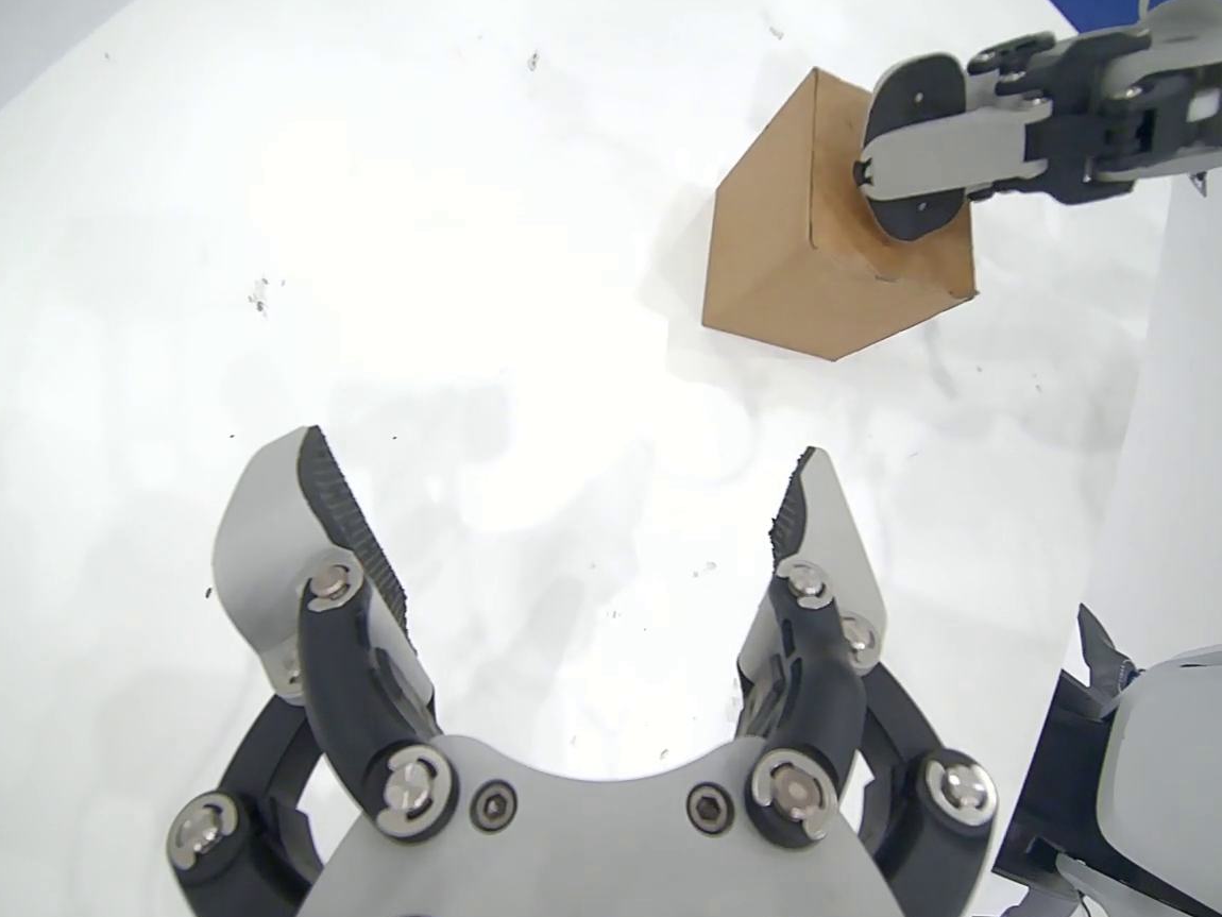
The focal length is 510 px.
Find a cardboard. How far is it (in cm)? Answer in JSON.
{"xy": [804, 274], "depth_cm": 20.0}
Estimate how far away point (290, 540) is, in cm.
7.7
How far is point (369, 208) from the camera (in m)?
0.21
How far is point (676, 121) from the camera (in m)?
0.27
